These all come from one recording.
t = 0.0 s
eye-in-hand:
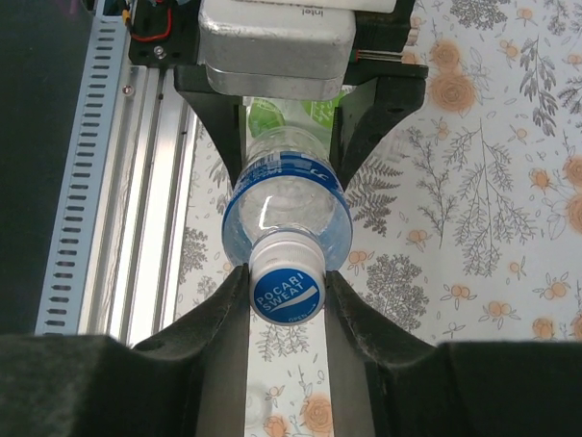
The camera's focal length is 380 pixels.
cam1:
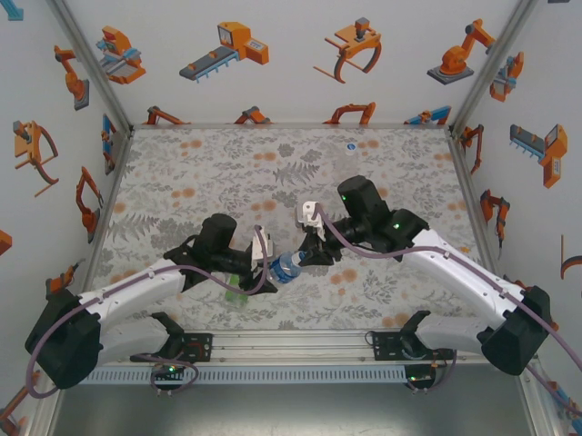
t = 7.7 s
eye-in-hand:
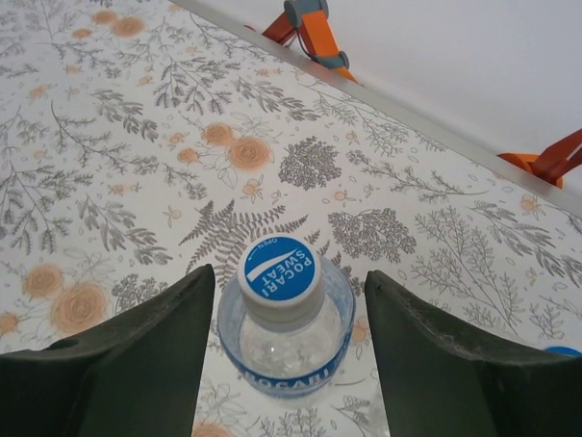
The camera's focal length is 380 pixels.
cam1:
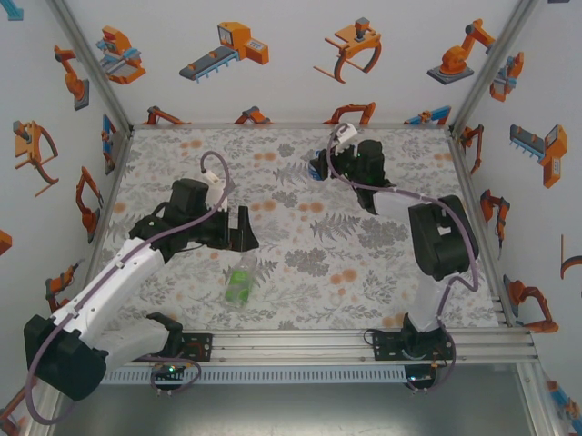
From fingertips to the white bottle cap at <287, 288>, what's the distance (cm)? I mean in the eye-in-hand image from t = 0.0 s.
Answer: 1.3 cm
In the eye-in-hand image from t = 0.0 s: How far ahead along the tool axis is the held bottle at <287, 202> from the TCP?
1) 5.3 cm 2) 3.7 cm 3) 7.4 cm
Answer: 2
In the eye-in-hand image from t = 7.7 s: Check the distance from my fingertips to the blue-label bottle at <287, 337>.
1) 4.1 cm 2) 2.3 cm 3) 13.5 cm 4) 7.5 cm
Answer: 2
